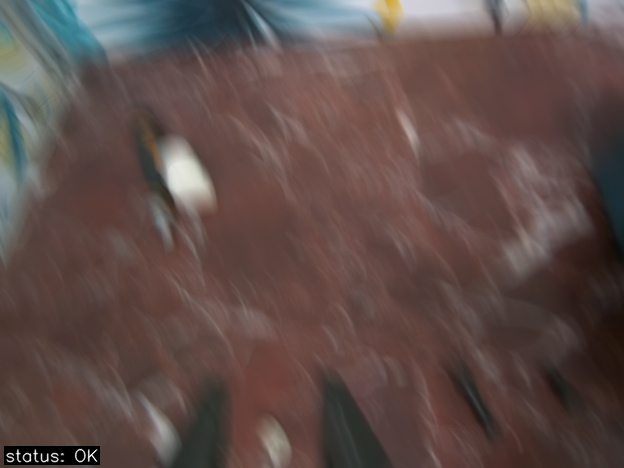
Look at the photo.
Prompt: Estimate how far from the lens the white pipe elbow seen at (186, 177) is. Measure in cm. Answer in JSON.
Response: {"answer_cm": 35.8}

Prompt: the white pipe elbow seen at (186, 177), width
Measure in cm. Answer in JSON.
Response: {"answer_cm": 4.9}

